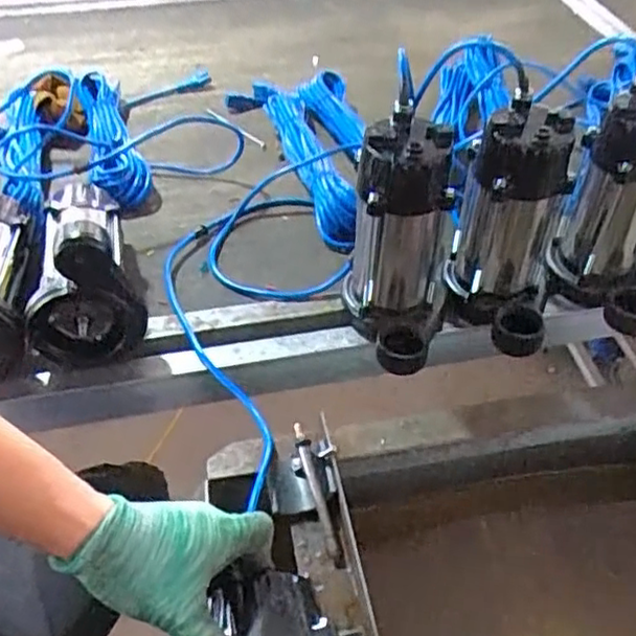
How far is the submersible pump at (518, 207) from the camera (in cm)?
73.8
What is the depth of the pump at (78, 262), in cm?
80.7
